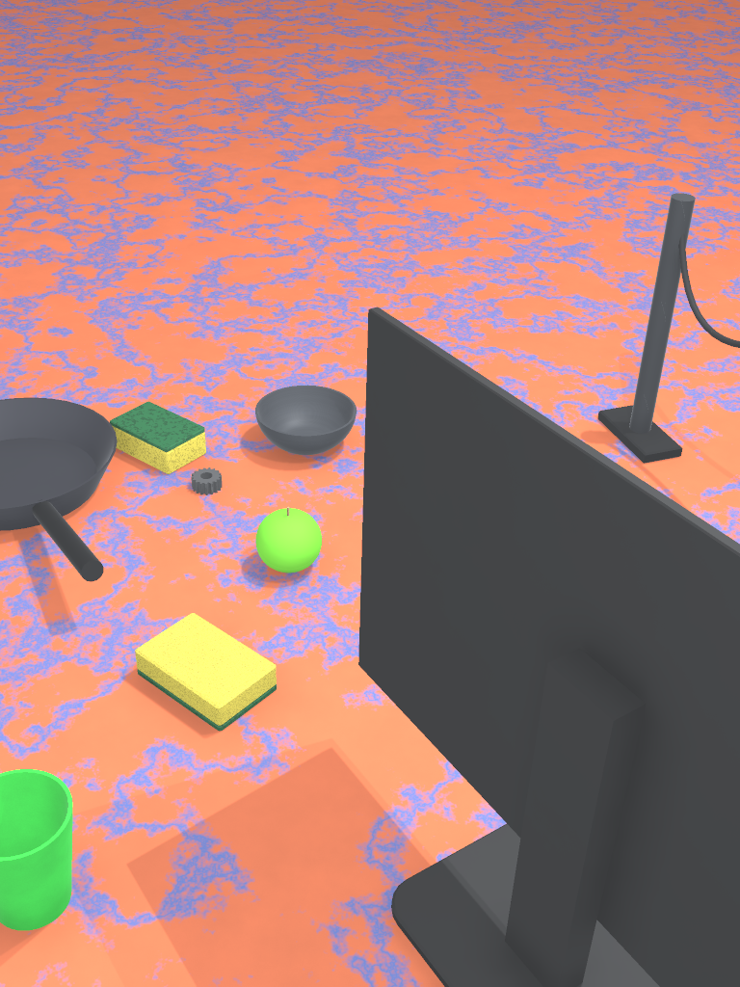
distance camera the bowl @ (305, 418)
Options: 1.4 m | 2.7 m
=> 1.4 m
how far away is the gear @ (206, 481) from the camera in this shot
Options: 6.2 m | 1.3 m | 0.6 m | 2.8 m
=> 1.3 m
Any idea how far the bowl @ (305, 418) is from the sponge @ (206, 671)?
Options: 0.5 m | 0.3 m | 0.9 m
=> 0.5 m
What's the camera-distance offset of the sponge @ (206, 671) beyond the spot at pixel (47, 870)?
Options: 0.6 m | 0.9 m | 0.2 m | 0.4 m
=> 0.2 m
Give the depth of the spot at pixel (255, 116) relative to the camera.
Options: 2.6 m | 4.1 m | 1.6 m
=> 2.6 m
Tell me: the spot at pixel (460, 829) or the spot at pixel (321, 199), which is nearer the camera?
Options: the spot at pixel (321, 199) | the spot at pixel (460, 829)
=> the spot at pixel (460, 829)
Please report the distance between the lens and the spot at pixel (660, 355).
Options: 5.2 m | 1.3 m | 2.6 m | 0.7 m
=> 1.3 m
